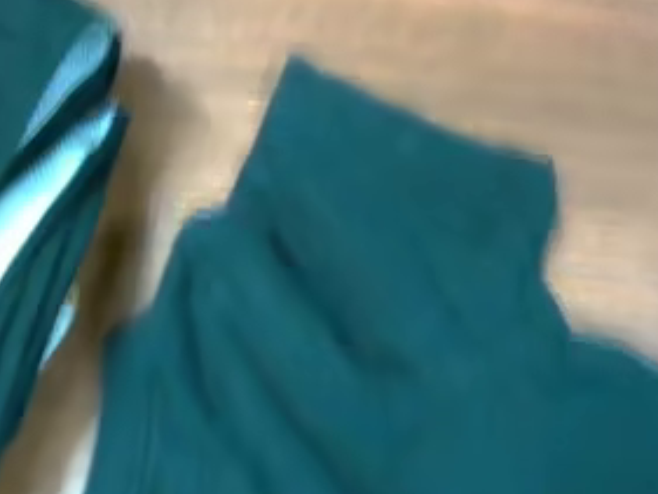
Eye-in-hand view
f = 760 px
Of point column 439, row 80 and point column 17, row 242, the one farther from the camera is point column 439, row 80.
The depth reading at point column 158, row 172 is 32.6 cm.
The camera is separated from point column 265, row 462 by 29.4 cm.
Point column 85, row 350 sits 30.2 cm from the camera.
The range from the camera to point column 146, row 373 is 30.1 cm.
